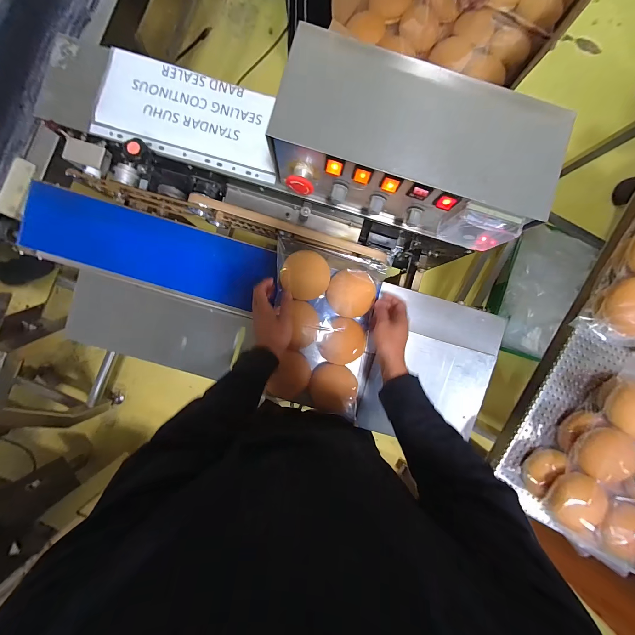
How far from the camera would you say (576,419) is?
534mm

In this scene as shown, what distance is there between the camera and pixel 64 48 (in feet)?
1.465

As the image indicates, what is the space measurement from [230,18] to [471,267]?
1.621 meters

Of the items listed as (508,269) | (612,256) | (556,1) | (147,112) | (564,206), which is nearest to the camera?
(147,112)

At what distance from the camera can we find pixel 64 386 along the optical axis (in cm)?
137.5

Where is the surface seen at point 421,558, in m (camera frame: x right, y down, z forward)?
(0.142, 0.330, 0.388)

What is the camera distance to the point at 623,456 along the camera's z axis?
18.57 inches

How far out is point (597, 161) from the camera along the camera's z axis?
1.476 m

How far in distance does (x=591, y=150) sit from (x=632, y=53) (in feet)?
3.493

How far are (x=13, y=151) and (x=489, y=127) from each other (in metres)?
1.031

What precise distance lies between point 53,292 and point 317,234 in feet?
3.193

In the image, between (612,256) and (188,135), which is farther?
(612,256)

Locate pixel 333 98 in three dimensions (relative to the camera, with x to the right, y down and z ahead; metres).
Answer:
(0.018, -0.253, 0.328)

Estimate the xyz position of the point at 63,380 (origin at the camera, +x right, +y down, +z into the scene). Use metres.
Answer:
(-1.225, 0.304, 1.368)

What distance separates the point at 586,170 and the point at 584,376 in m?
1.641

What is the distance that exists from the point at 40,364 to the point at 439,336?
1663 mm

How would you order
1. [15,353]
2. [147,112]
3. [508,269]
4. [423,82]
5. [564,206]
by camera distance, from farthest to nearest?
[564,206] → [508,269] → [15,353] → [147,112] → [423,82]

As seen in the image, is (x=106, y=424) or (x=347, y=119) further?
(x=106, y=424)

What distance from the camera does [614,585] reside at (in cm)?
76.5

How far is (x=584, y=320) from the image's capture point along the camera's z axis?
1.734 ft

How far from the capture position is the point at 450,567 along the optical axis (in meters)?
0.367

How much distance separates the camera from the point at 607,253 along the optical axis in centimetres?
55.8

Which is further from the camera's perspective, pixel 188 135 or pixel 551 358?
pixel 551 358
